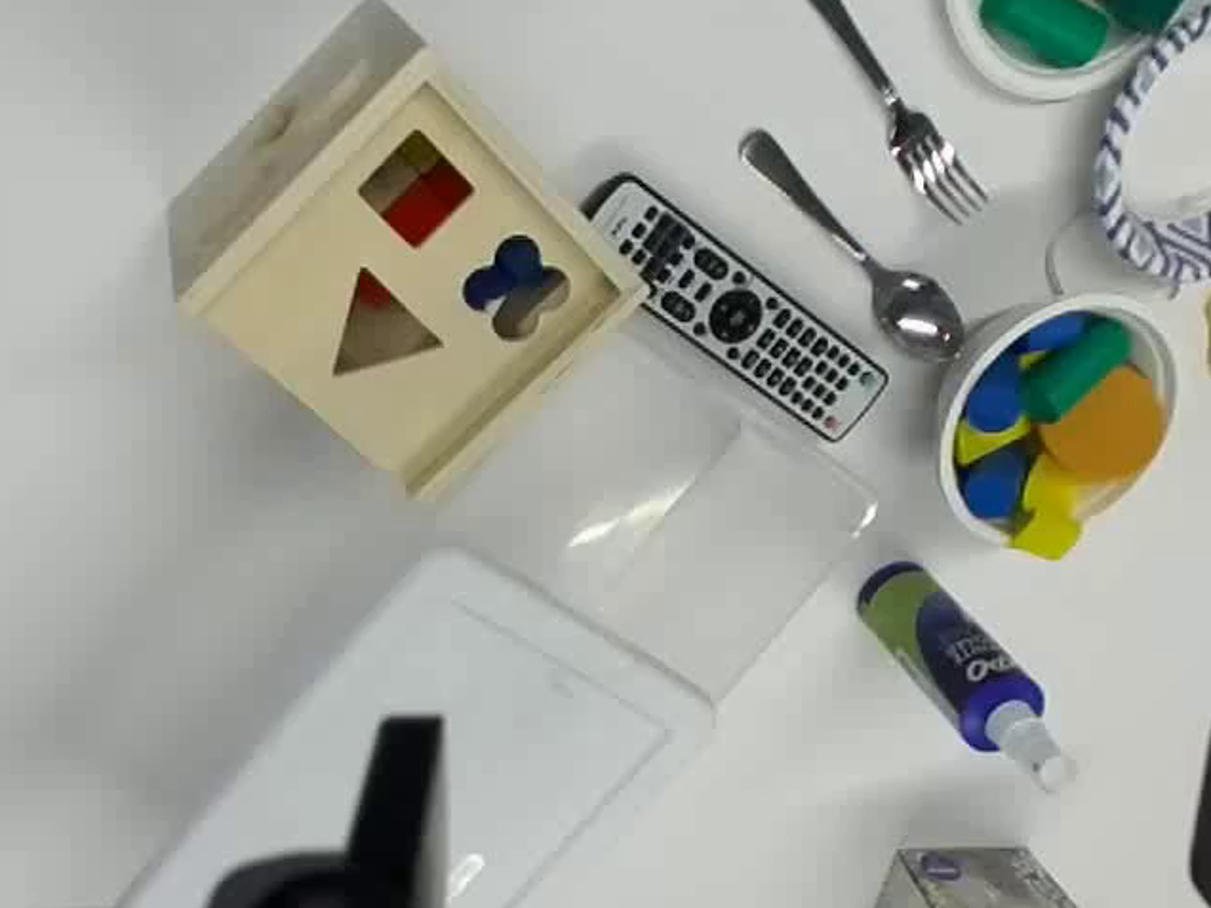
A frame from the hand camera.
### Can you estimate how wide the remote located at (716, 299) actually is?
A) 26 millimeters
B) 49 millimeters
B)

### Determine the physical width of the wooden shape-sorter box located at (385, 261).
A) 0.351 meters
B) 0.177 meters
B)

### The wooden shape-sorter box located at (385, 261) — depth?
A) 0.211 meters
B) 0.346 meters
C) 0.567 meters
C)

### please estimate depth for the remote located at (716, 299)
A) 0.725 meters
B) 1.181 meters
A)

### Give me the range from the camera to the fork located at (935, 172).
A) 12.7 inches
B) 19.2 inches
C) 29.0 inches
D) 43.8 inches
C)

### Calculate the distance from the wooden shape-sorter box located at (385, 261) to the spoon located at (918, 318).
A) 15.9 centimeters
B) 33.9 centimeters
B)

